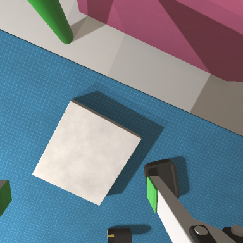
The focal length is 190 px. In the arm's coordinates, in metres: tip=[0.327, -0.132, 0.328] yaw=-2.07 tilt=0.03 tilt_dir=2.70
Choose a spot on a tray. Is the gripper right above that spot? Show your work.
Tray: at (164, 173)
Where the gripper would land: (87, 112)
Gap right in the picture: about 0.188 m
Gap up in the picture: about -0.166 m
Picture right, in the arm's axes = (cos(yaw), sin(yaw)) = (cos(-2.07), sin(-2.07)) = (-0.479, -0.878)
Picture up, in the arm's axes = (-sin(yaw), cos(yaw)) = (0.878, -0.479)
Move = gap right * picture right + gap up * picture up = 0.188 * (-0.479, -0.878) + (-0.166) * (0.878, -0.479) = (-0.236, -0.086) m
Goal = tip + move = (0.327, -0.132) + (-0.236, -0.086) = (0.091, -0.218) m
Length of the move = sqrt((-0.236)^2 + (-0.086)^2) = 0.251 m
Lined up (within 0.02 m)? 0.251 >= 0.02, so no
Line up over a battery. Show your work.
Battery: at (119, 235)
Where the gripper would land: (87, 112)
Gap right in the picture: about 0.072 m
Gap up in the picture: about -0.325 m
Picture right, in the arm's axes = (cos(yaw), sin(yaw)) = (cos(-2.07), sin(-2.07)) = (-0.479, -0.878)
Picture up, in the arm's axes = (-sin(yaw), cos(yaw)) = (0.878, -0.479)
Move = gap right * picture right + gap up * picture up = 0.072 * (-0.479, -0.878) + (-0.325) * (0.878, -0.479) = (-0.320, 0.092) m
Goal = tip + move = (0.327, -0.132) + (-0.320, 0.092) = (0.007, -0.040) m
Length of the move = sqrt((-0.320)^2 + 0.092^2) = 0.333 m
Lined up before moving (within 0.02 m)? 0.333 >= 0.02, so no
